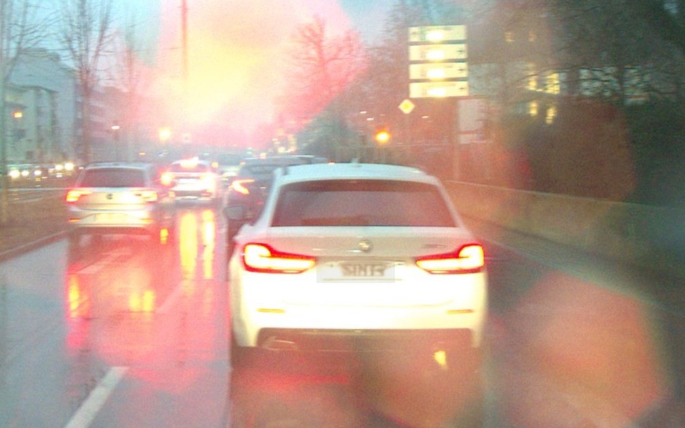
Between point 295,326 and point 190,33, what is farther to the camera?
point 190,33

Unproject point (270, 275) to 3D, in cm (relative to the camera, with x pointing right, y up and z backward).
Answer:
(-48, -38, -722)

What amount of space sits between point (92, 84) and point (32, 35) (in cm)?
1008

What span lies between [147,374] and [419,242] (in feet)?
6.43

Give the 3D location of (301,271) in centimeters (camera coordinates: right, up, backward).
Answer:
(-27, -36, -722)

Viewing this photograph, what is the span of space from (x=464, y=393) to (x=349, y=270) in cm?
104

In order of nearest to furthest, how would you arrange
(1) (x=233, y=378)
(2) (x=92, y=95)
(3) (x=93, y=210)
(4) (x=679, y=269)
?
(1) (x=233, y=378), (4) (x=679, y=269), (3) (x=93, y=210), (2) (x=92, y=95)

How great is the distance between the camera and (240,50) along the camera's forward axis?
277 inches

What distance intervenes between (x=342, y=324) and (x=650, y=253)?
8.55 metres

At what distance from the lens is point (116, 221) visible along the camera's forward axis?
746 inches

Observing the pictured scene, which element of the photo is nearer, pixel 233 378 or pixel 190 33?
pixel 233 378

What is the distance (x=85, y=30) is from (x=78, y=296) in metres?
15.5

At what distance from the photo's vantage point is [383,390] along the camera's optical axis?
7167mm

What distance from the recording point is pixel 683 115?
706 inches

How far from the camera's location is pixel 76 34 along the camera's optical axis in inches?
1297

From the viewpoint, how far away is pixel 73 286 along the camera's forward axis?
1891cm

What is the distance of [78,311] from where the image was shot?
62.2 feet

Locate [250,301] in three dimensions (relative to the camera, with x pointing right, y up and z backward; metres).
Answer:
(-0.60, -0.54, -7.18)

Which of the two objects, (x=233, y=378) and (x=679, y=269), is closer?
(x=233, y=378)

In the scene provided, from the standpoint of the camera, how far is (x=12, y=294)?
37.7ft

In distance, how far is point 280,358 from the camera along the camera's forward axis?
7101 millimetres

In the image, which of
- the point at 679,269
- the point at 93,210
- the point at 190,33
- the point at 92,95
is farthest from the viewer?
the point at 190,33

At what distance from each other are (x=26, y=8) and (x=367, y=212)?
652 inches
